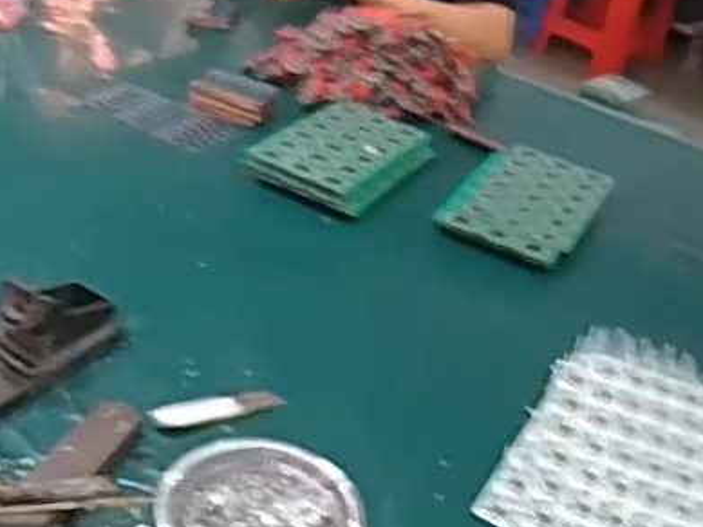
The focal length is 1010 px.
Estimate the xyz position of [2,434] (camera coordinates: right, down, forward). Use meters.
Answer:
(-0.250, 0.122, 0.714)

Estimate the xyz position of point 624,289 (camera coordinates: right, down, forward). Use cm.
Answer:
(33.1, 3.2, 124.9)

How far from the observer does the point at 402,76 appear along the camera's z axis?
1282 millimetres

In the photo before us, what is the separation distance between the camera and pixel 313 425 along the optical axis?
78.7 centimetres

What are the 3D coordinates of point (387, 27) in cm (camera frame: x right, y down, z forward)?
(4.4, -28.8, 124.4)

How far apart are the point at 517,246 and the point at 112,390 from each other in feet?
1.48

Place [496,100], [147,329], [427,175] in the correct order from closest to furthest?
[147,329] → [427,175] → [496,100]

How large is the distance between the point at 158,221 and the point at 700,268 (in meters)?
0.63

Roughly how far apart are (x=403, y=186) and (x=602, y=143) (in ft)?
1.09

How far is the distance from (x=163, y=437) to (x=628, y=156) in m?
0.76

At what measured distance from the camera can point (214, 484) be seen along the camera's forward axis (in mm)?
698

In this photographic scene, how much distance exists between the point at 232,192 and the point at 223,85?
0.786 ft

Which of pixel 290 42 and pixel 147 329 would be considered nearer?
pixel 147 329

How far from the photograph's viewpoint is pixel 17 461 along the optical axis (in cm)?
69.2

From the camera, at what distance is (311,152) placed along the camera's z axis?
1093mm

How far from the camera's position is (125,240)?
36.16 inches

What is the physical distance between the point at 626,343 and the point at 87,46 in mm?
989

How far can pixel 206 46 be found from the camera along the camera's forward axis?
1594 mm

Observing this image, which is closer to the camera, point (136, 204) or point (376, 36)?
point (136, 204)

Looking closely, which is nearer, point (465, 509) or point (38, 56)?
point (465, 509)

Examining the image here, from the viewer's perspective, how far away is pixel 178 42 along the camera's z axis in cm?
161.8

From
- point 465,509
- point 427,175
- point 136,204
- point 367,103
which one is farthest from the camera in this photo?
point 367,103

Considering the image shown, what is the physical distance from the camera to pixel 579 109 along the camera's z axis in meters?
1.36
